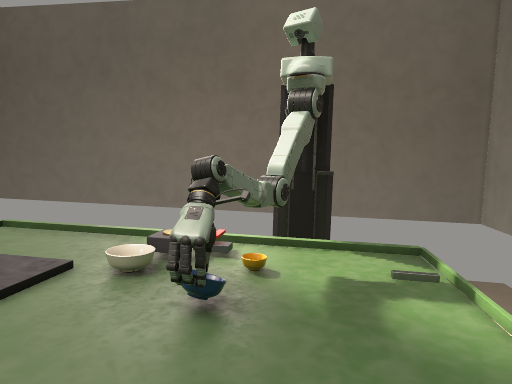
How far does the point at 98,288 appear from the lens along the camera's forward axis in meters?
0.86

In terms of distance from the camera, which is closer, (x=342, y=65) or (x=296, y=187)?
(x=296, y=187)

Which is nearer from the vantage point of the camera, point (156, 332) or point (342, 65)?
point (156, 332)

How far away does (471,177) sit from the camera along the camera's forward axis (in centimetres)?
698.8

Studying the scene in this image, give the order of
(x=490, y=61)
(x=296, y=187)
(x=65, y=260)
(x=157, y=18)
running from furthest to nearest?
(x=157, y=18) > (x=490, y=61) > (x=296, y=187) > (x=65, y=260)

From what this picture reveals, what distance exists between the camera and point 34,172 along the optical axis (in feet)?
28.58

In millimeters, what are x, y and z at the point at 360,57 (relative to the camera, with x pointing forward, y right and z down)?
(7149, 2199, -2830)

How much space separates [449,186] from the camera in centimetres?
707.4

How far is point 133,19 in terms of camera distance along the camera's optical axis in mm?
7913

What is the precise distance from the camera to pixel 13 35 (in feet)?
27.80

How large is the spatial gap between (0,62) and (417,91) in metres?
10.00

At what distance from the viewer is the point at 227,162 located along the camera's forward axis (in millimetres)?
7831

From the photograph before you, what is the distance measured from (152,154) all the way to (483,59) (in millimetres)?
7345

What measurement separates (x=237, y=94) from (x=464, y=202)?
5358mm

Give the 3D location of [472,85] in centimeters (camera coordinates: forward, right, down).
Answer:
(683.8, 435.7, -214.3)

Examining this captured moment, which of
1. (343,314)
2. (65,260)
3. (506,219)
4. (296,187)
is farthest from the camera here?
(506,219)

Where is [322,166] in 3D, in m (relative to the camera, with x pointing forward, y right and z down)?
(1.470, 0.288, -0.110)

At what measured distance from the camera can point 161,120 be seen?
26.286 ft

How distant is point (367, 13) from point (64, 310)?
7938 mm

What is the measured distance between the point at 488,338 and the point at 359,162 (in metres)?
6.96

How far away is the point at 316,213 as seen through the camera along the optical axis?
1487 mm

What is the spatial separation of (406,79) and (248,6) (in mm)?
3734

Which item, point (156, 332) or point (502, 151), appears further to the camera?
point (502, 151)
